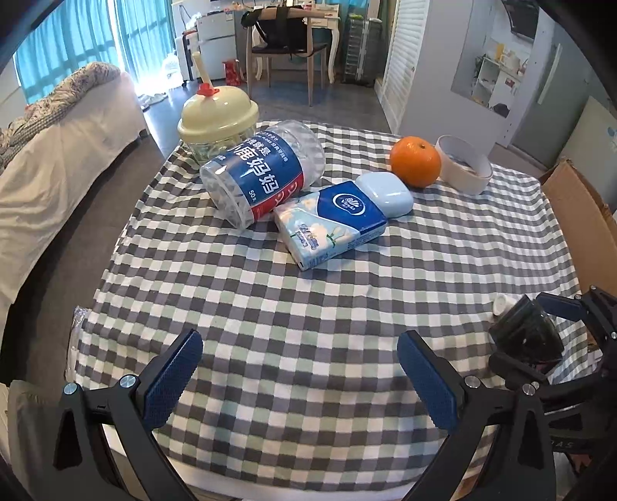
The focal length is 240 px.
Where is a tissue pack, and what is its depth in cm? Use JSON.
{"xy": [332, 224], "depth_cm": 16.3}
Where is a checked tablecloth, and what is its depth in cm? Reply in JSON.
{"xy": [289, 308], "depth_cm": 15.5}
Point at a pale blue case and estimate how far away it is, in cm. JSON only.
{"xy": [386, 193], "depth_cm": 18.6}
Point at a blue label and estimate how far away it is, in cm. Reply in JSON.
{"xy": [262, 177], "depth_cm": 15.3}
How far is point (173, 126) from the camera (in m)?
1.30
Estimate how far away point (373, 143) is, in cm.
25.1
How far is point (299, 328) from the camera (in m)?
0.15
